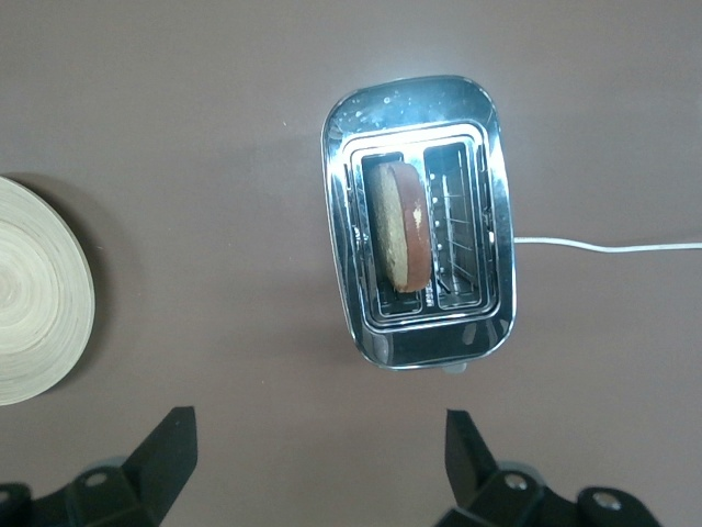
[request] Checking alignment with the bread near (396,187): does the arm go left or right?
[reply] Right.
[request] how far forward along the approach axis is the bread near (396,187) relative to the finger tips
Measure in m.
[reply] 0.163 m.
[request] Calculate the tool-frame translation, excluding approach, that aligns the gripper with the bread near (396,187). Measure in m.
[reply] 0.044 m to the right, 0.099 m up.
